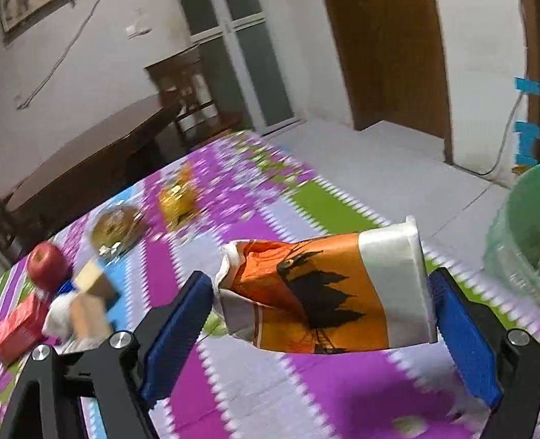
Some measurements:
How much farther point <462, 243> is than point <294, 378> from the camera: 91 centimeters.
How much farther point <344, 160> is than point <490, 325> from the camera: 189 centimeters.
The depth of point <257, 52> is 235 centimeters.
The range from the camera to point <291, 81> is 252 centimeters.
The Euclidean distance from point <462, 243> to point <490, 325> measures 127 centimeters.
